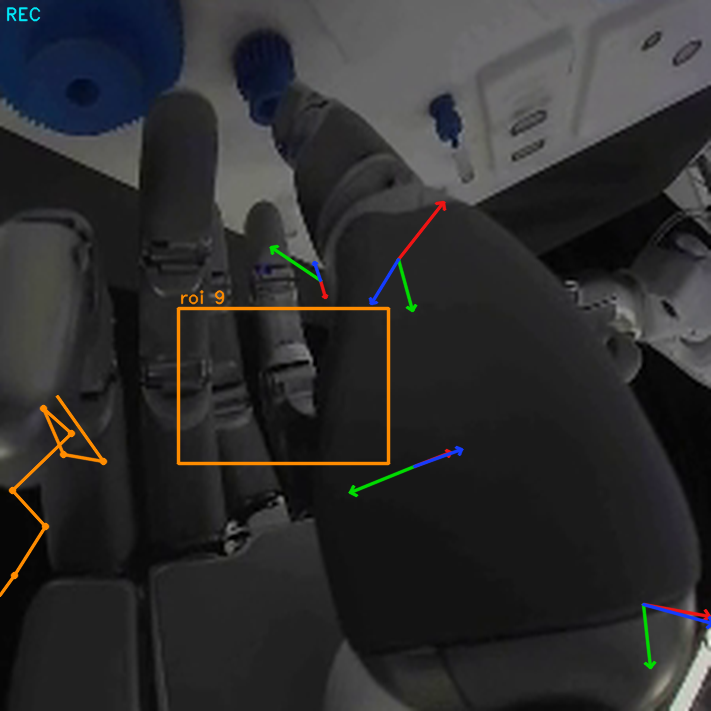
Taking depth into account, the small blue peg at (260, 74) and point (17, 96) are 8.3 cm apart.
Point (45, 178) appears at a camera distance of 15.3 cm.
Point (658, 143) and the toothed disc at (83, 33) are 50.8 cm apart.
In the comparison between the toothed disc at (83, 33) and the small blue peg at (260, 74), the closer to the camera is the toothed disc.
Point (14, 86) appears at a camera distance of 9.3 cm.
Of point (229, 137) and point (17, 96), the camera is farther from point (229, 137).
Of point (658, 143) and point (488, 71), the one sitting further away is point (658, 143).
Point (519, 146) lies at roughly 26.0 cm from the camera.
